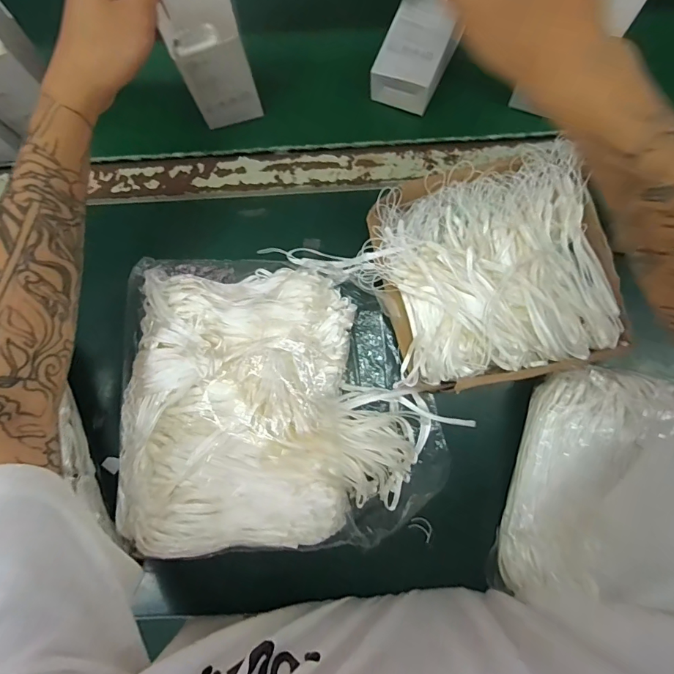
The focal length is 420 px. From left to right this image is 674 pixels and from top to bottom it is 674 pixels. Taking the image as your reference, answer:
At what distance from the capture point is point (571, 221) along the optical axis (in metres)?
0.382

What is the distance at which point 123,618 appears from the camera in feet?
0.949

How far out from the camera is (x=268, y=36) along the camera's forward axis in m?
0.468

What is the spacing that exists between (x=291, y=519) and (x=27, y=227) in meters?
0.293

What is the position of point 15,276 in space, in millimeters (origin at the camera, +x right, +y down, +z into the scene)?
(-215, -41, 273)

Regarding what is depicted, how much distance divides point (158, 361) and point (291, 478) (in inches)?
5.89

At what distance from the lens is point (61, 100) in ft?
0.936

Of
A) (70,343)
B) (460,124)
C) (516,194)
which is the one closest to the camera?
(70,343)

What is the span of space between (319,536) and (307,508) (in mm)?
32

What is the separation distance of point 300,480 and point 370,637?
0.116 m

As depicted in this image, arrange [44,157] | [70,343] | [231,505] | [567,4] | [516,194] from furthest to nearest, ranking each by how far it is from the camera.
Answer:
[516,194] > [231,505] > [70,343] > [44,157] > [567,4]

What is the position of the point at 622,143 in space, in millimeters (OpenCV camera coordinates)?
(164, -112, 238)

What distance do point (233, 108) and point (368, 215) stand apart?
0.194 metres

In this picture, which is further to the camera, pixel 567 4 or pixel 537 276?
pixel 537 276

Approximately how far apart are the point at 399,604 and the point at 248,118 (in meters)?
0.490

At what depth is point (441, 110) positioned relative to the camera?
0.478 m

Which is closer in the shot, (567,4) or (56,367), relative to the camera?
(567,4)

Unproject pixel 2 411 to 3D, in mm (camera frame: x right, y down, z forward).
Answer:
(-216, 48, 268)

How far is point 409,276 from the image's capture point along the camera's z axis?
1.238ft

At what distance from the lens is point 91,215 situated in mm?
636

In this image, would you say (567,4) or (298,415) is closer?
(567,4)

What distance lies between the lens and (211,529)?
0.345 meters

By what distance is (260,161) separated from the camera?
439 mm
